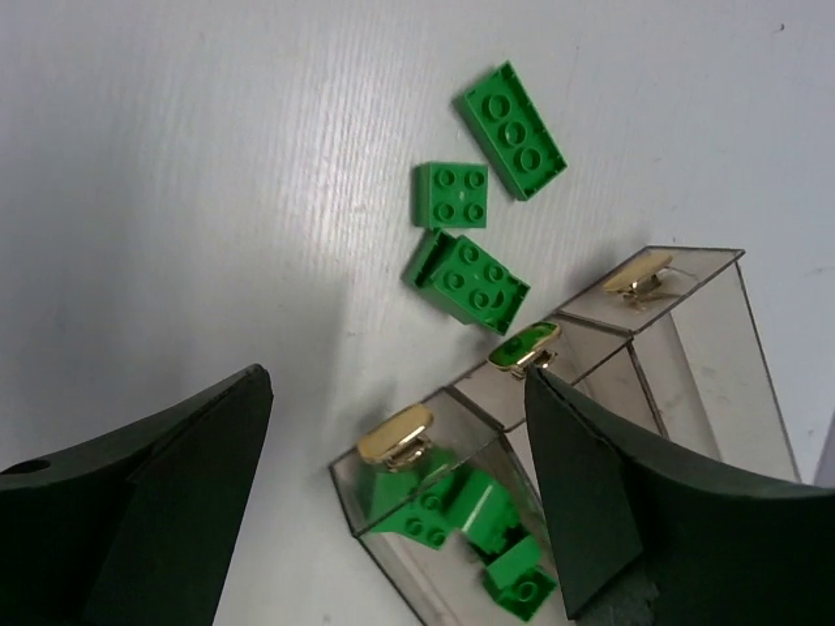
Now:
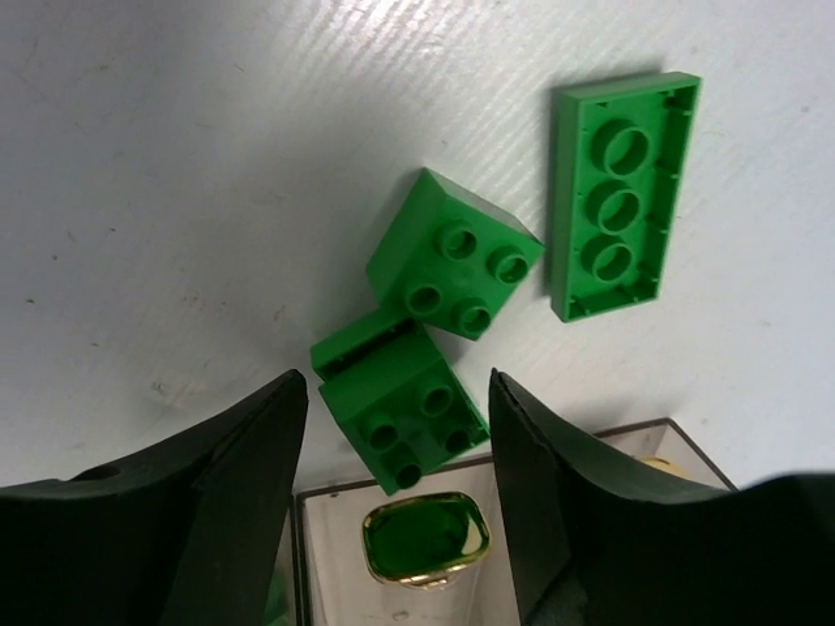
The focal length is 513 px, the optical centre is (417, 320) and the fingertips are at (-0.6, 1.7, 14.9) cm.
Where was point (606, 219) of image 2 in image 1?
[514, 141]
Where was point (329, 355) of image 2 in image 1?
[416, 272]
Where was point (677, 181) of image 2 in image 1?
[532, 105]
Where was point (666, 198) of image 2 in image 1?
[533, 116]
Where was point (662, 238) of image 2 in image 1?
[546, 134]
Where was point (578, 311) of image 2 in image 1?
[530, 192]
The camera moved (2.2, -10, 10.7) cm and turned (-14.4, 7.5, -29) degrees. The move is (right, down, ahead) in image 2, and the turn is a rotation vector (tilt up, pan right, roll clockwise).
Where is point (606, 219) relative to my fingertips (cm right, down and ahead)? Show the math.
In image 1: (514, 141)
Lens distortion: small
With the camera's turn undone = (514, 141) rotated by (14.4, -7.5, 29) degrees = (569, 55)
Disparity in y = 55 - 219 = -164 px
Pixels from centre = 55 - 320 = -265 px
Depth = (focal length · move down - pixels from centre · move ahead) / disparity = (513 · (-10) - (-265) · 10.7) / (-164) = (-5130 - (-2835.5)) / (-164) = -2294.5 / (-164) = 14.0 cm
Right of the camera = (x - centre x) · depth / focal length = (606 - 417) · 14.0 / 513 = 5.2 cm
Down from the camera = (y - centre y) · depth / focal length = (219 - 320) · 14.0 / 513 = -2.8 cm
From the fingertips = (right, down, depth) - fingertips = (5.2, -2.8, 14.0) - (-0.6, 1.7, 14.9) = (5.8, -4.5, -0.9) cm
Would the fingertips close on that exact spot? no
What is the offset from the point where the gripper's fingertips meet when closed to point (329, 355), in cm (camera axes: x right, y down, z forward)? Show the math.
In image 1: (416, 272)
Lens distortion: small
With the camera's turn undone = (416, 272) rotated by (14.4, -7.5, 29) degrees = (408, 129)
Disparity in y = 129 - 355 = -226 px
Pixels from centre = 129 - 320 = -191 px
Depth = (focal length · move down - pixels from centre · move ahead) / disparity = (513 · (-10) - (-191) · 10.7) / (-226) = (-5130 - (-2043.7)) / (-226) = -3086.3 / (-226) = 13.7 cm
Right of the camera = (x - centre x) · depth / focal length = (329 - 417) · 13.7 / 513 = -2.4 cm
Down from the camera = (y - centre y) · depth / focal length = (355 - 320) · 13.7 / 513 = 0.9 cm
From the fingertips = (right, down, depth) - fingertips = (-2.4, 0.9, 13.7) - (-0.6, 1.7, 14.9) = (-1.8, -0.8, -1.2) cm
Would the fingertips close on that exact spot? maybe
